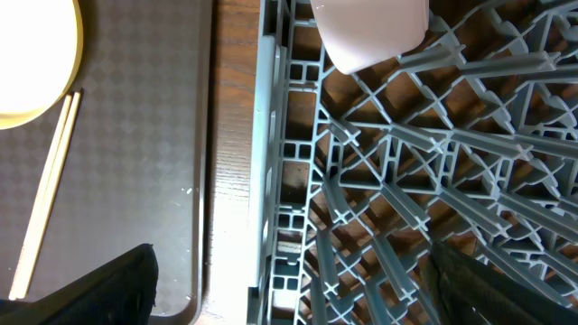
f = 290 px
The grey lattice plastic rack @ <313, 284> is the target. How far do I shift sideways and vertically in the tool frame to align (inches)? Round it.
You'd move 1 in to the right and 6 in down.
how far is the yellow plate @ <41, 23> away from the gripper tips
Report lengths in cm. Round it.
My estimate: 31 cm.
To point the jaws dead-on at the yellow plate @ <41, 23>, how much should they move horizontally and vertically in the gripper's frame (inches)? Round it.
In the end effector's frame, pointing the fingers straight at the yellow plate @ <41, 23> calls for a shift of 8 in to the left and 3 in up.
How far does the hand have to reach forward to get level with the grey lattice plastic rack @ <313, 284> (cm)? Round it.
About 14 cm, forward only.
